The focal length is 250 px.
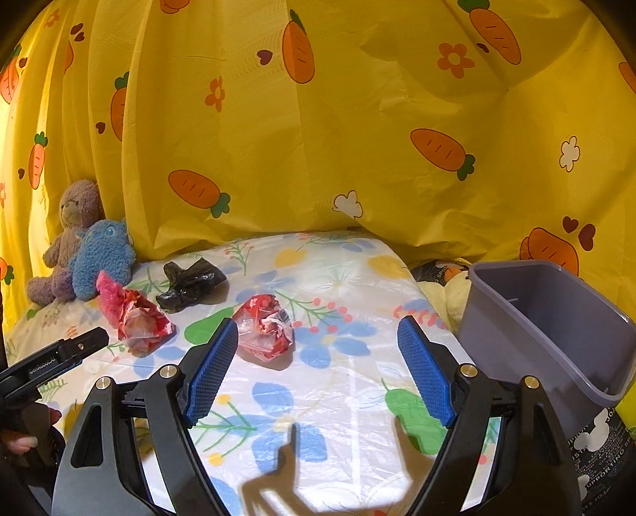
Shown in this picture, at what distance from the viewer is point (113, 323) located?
0.978 ft

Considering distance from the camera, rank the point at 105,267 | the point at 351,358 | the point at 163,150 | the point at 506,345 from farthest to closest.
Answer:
the point at 163,150 → the point at 105,267 → the point at 351,358 → the point at 506,345

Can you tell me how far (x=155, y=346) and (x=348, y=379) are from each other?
26.3 centimetres

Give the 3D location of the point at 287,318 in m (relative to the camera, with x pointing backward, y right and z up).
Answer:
(-0.285, -0.034, -0.069)

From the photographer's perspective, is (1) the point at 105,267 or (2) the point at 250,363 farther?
(1) the point at 105,267

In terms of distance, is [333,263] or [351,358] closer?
[351,358]

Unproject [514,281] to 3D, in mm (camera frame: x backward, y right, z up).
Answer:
(-263, 281, -30)

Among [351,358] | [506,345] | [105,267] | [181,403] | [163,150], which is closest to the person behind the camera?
[181,403]

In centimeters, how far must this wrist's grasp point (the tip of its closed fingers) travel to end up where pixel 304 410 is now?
12.4

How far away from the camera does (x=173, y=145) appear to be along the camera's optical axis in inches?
17.75

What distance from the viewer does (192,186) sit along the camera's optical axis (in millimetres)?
508

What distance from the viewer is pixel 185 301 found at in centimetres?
35.7

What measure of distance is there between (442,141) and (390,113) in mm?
128

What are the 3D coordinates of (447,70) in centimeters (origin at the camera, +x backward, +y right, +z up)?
(-34.2, 27.6, 39.6)

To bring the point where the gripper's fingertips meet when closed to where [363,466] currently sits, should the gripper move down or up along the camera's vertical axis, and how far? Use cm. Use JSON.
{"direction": "down", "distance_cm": 12.7}

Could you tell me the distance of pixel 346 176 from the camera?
1.430ft

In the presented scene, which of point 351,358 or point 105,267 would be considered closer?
point 351,358

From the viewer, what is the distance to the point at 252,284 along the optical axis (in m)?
0.412

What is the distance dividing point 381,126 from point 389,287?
1.104 feet

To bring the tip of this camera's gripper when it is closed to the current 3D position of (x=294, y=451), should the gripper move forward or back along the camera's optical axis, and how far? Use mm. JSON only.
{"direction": "forward", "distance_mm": 29}

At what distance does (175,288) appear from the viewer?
0.347m

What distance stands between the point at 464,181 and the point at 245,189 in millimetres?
499

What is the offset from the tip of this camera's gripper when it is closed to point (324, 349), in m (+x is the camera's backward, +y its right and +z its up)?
(-0.138, 0.008, -0.066)

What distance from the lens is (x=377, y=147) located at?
460 millimetres

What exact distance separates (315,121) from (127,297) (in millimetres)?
398

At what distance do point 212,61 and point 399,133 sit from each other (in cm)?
44.5

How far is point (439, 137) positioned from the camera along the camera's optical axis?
436mm
